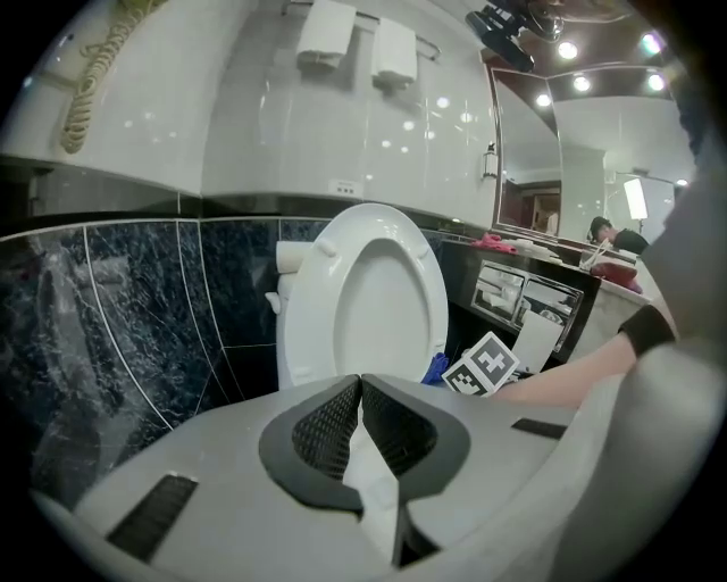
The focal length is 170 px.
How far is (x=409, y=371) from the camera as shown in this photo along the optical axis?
1.286 ft

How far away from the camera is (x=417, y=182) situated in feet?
1.703

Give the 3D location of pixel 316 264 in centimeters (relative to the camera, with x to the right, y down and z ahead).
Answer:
(-7.3, -4.1, 27.1)

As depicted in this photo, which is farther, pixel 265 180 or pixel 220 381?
pixel 220 381

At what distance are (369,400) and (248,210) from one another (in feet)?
1.637

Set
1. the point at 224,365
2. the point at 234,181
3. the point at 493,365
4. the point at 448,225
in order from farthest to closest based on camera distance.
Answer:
the point at 448,225
the point at 224,365
the point at 234,181
the point at 493,365

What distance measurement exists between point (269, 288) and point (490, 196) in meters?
1.016

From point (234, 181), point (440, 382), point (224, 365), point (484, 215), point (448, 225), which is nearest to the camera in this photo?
point (440, 382)

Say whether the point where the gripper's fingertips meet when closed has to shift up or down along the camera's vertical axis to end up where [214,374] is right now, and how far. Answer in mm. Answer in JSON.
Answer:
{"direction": "down", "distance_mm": 192}

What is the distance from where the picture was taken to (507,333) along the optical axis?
44.7cm

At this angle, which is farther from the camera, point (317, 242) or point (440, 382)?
point (440, 382)

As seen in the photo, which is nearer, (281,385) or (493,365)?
(493,365)

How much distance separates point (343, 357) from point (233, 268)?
0.385m

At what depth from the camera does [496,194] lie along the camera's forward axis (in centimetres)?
66.6

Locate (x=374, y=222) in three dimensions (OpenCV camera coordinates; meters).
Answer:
(0.024, -0.123, 0.301)

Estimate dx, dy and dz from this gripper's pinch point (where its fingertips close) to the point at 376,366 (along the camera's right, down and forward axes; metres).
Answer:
(0.026, 0.117, 0.250)

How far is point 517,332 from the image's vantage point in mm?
384

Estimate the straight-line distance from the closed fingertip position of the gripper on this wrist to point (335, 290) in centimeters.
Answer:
17.5

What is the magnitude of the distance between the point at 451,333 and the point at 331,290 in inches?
33.00

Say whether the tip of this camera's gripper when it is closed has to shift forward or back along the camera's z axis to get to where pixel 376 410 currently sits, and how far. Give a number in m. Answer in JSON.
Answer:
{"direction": "back", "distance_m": 0.022}

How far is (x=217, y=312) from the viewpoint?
1.413 ft

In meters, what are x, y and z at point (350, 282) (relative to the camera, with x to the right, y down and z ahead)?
(-0.020, -0.013, 0.320)

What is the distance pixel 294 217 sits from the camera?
432 mm

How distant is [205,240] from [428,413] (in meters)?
0.571

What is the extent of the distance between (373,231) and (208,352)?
53.1 cm

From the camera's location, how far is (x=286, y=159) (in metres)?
0.370

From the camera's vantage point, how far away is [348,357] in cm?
33.4
